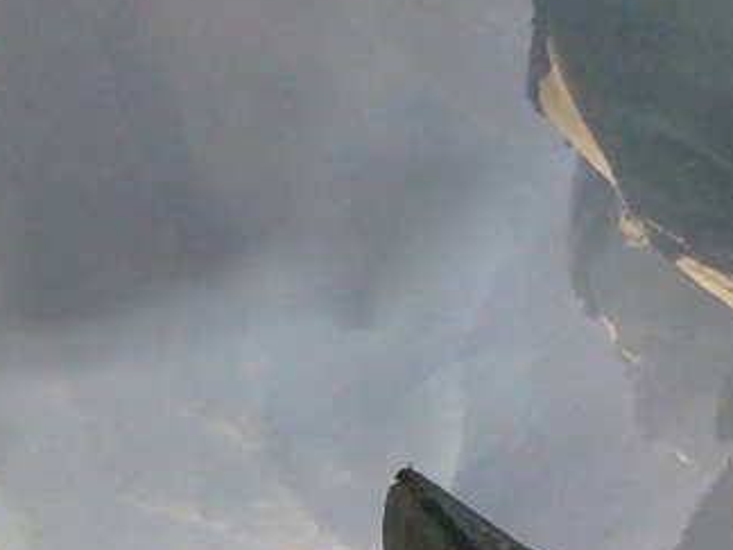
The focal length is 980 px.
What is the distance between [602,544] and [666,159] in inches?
4.91

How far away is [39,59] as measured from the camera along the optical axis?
0.113 m

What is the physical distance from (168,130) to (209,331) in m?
0.037

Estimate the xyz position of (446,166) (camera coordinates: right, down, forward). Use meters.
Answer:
(0.012, -0.016, 0.158)

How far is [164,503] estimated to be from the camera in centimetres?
17.1

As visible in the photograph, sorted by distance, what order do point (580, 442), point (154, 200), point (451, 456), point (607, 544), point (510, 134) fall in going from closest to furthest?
point (154, 200) < point (510, 134) < point (451, 456) < point (580, 442) < point (607, 544)

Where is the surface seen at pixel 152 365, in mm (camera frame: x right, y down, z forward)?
(-34, 14, 150)

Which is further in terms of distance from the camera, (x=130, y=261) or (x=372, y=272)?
(x=372, y=272)

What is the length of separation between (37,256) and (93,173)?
0.046 ft

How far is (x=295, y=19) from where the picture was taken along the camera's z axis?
129 millimetres

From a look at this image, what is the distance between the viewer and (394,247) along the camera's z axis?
0.163 m

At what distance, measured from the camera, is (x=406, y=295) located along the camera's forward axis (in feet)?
0.561

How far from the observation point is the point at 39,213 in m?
0.124

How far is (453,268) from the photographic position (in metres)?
0.173

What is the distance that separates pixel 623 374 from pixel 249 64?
12.6 cm

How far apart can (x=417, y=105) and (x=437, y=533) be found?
64mm

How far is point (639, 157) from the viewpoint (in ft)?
0.592

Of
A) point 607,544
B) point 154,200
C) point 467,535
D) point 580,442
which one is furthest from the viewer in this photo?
point 607,544

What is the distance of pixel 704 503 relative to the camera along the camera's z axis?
0.285 meters

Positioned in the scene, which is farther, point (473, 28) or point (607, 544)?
point (607, 544)

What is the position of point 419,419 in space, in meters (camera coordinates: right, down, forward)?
(0.010, 0.029, 0.194)

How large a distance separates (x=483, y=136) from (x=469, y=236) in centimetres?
1.9
